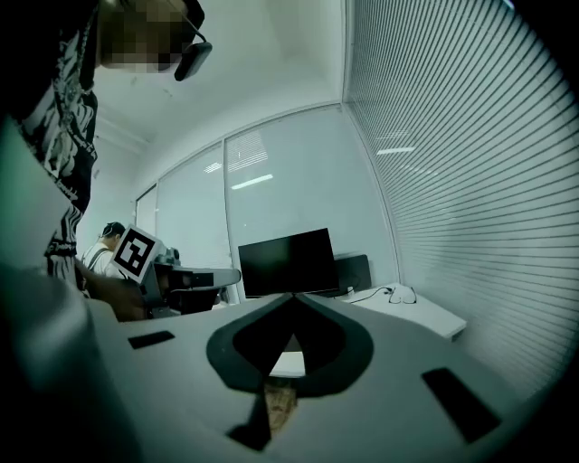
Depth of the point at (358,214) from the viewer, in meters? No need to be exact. Roughly 0.95 meters from the viewpoint.
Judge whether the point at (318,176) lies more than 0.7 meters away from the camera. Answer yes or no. Yes.
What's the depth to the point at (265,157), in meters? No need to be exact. Approximately 1.17 meters.
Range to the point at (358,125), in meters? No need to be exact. The depth is 1.00 meters.
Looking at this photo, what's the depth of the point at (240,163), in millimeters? Looks like 1226 millimeters.
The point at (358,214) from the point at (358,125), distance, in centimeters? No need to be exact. About 84 centimeters apart.
